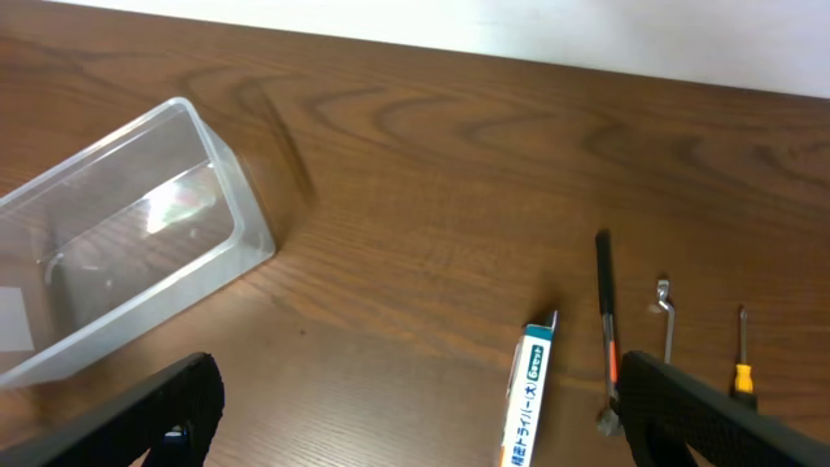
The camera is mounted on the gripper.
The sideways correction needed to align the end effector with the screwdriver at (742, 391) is 28.6 cm right.
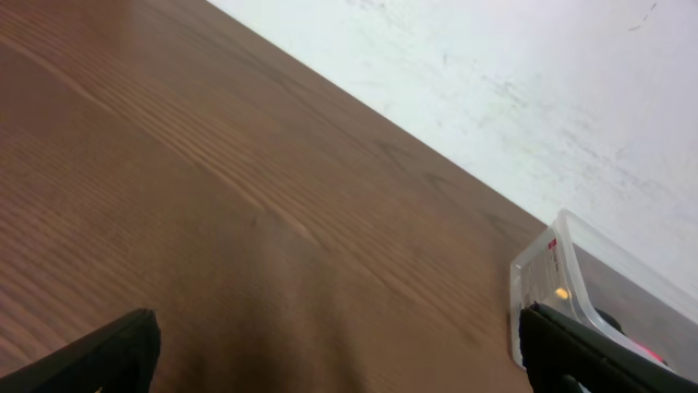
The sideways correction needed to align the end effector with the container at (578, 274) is 20.6 cm right.
